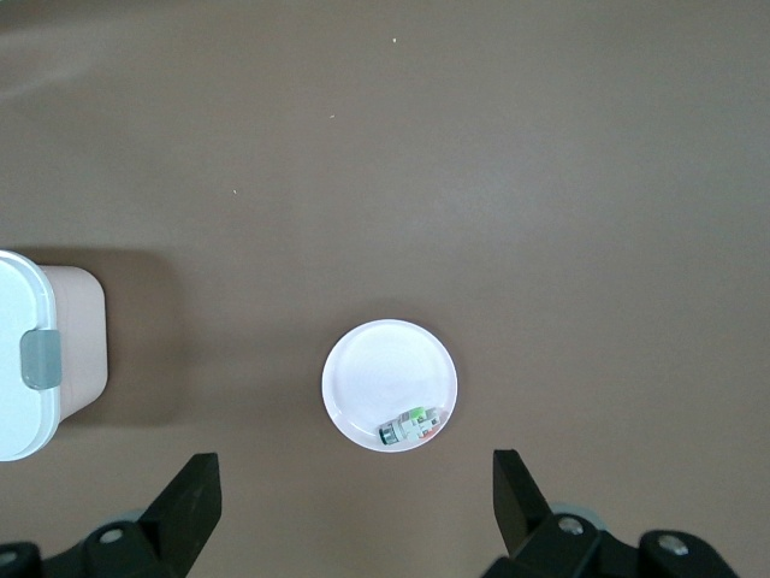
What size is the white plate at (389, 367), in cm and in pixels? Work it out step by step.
Real size ≈ 18.0 cm
Edges: (389, 319), (389, 452)
Size in the image = 452 - 319 = 133 px
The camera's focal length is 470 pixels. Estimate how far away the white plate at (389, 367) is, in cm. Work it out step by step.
Distance from the camera = focal length · real size / size in the image = 470 · 18.0 / 133 = 63.6 cm
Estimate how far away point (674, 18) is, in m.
0.595
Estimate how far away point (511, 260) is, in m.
0.628
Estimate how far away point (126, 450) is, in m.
0.671
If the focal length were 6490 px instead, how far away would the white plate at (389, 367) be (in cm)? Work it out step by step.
Distance from the camera = focal length · real size / size in the image = 6490 · 18.0 / 133 = 878.3 cm
